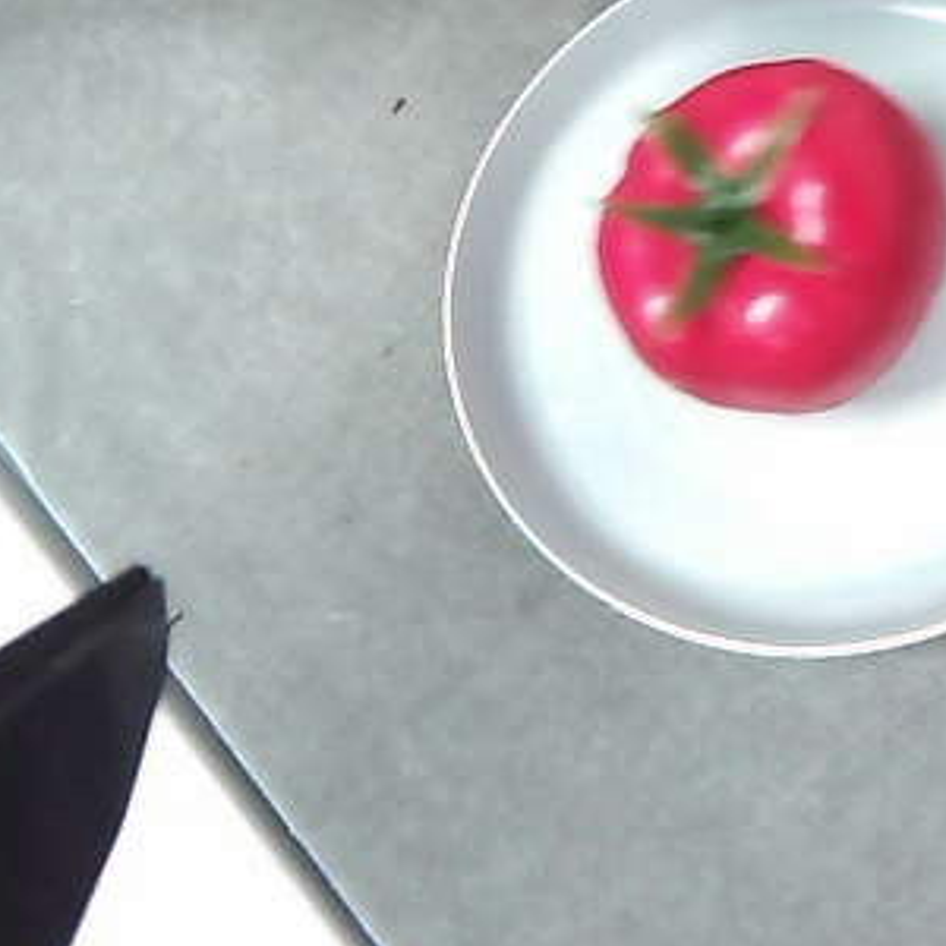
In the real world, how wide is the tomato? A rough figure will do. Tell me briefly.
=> Maybe 75 mm.
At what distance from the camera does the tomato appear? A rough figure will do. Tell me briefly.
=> About 307 mm from the camera.
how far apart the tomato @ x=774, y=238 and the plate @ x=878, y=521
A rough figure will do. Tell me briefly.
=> I get 73 mm.
